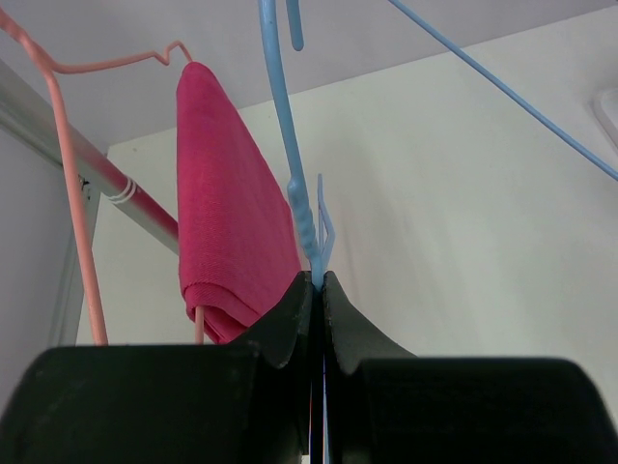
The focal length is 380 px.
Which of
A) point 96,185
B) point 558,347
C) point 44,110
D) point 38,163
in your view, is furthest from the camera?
point 38,163

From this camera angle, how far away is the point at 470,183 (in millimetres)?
495

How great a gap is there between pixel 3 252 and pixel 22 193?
0.105m

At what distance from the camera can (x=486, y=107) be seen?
54.0 centimetres

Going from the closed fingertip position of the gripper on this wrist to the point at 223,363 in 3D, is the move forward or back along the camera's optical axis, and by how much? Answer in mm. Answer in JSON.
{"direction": "back", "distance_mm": 116}

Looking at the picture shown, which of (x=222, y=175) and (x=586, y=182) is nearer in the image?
(x=222, y=175)

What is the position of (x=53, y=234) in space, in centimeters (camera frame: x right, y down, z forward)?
(-44.7, 0.3, 64.1)

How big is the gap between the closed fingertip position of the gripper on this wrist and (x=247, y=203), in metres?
0.171

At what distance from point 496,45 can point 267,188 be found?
1.483ft

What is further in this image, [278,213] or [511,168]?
[511,168]

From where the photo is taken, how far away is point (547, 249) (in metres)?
0.435

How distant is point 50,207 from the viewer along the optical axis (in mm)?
649

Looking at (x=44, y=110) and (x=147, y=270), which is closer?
(x=44, y=110)

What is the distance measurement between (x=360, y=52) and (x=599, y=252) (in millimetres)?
427

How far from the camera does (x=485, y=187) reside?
48.8 centimetres

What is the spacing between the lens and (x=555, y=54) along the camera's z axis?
21.70 inches

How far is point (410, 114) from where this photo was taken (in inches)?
22.31

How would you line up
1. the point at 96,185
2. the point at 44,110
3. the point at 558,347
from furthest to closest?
the point at 558,347, the point at 96,185, the point at 44,110

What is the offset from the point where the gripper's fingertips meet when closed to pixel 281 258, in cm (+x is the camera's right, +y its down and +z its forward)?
(-3.3, 0.6, 22.0)

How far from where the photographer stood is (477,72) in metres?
0.572

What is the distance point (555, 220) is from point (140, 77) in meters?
0.618

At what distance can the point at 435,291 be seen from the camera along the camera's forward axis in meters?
0.445

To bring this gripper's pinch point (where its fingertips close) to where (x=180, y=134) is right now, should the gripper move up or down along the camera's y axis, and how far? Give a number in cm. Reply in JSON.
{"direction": "up", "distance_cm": 9.6}

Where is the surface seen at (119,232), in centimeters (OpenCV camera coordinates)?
(-31.2, 0.0, 60.1)

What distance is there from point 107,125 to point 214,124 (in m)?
0.455

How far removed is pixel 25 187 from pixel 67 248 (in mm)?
118

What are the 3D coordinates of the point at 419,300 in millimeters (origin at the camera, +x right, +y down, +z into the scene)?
(125, 80, 445)
